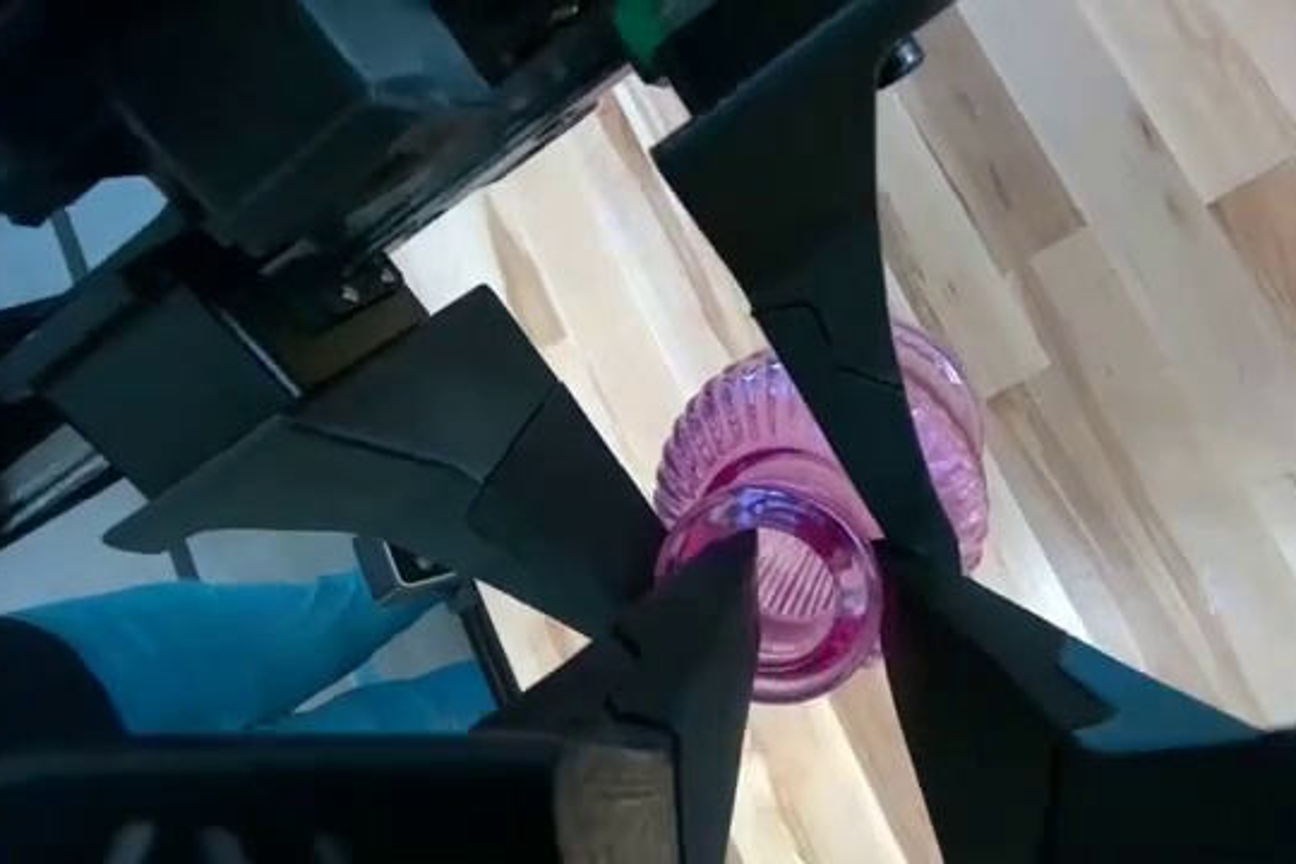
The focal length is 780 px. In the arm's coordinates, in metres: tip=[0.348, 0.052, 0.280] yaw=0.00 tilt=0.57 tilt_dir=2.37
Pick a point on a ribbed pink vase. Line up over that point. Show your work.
Ribbed pink vase: at (750, 471)
Going straight down, the gripper lands at: (829, 568)
Offset right in the picture ~ -0.014 m
Offset up in the picture ~ 0.013 m
Picture right, in the arm's axes = (cos(yaw), sin(yaw)) = (cos(0.00), sin(0.00)) = (1.000, 0.000)
Picture up, in the arm's axes = (-sin(yaw), cos(yaw)) = (0.000, 1.000)
Move = offset right * picture right + offset up * picture up = -0.014 * (1.000, 0.000) + 0.013 * (0.000, 1.000) = (-0.014, 0.013) m
New position = tip + move = (0.348, 0.052) + (-0.014, 0.013) = (0.334, 0.065) m
Length of the move = sqrt((-0.014)**2 + 0.013**2) = 0.019 m
Already lined up (within 0.02 m)? 0.019 < 0.02, so yes
